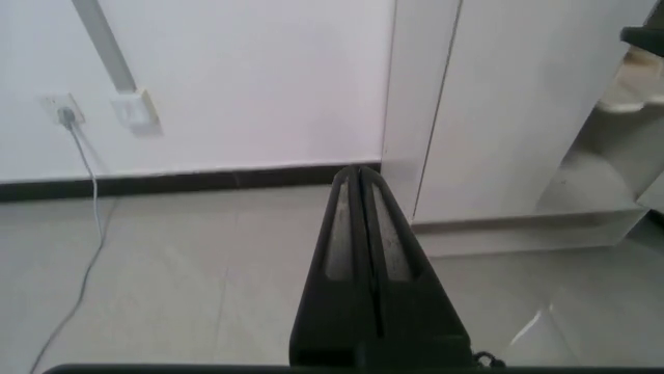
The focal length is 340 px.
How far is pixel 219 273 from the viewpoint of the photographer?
26.70 inches

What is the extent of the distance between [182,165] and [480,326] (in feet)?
2.30

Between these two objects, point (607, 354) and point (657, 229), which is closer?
point (607, 354)

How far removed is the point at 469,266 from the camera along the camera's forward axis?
0.69m

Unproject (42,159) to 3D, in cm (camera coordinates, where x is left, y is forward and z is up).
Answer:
(63.4, 73.8, 6.6)

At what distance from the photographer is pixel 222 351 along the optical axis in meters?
0.57

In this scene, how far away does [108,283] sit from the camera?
665 mm

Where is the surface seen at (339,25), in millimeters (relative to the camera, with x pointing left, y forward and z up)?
(-16, 612, 297)

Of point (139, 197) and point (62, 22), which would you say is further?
point (139, 197)

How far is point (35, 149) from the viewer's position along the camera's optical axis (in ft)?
2.36

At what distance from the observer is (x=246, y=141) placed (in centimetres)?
74.9

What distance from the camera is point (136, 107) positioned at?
2.140ft

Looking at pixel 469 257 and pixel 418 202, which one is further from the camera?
pixel 469 257

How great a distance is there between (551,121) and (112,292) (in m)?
0.82

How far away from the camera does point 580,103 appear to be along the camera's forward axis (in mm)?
470

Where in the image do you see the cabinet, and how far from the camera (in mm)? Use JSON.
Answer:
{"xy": [498, 105], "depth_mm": 462}

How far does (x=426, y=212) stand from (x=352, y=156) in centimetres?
26.2

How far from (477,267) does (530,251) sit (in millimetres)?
130
